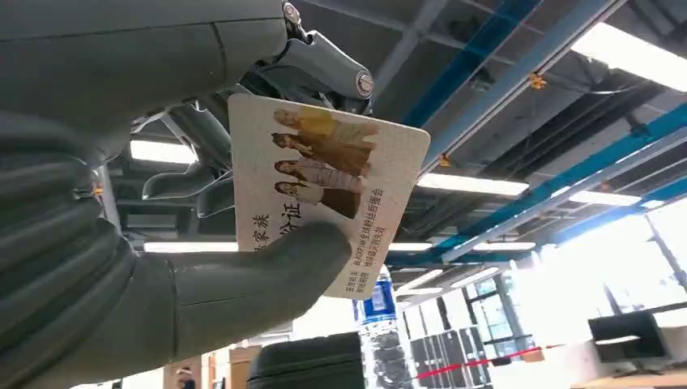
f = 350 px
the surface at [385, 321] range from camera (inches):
20.2
